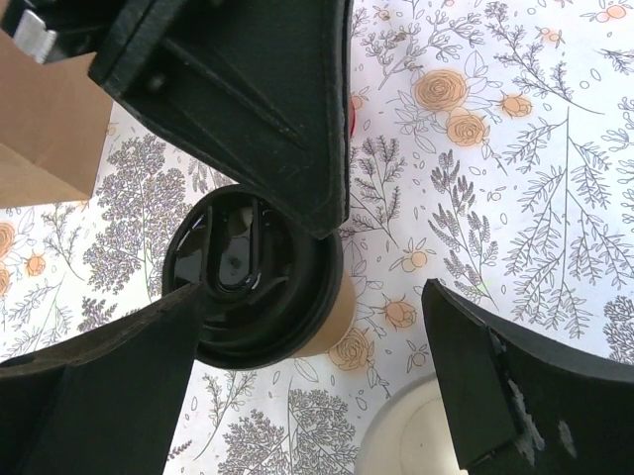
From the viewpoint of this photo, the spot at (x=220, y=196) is 17 centimetres away.
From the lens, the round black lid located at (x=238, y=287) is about 15 centimetres away.
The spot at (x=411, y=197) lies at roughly 27 centimetres from the camera.
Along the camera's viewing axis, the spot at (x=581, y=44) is 28 centimetres out.
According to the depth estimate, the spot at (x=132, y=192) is 33 centimetres from the camera.
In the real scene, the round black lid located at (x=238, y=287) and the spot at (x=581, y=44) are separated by 31 centimetres, point to point.
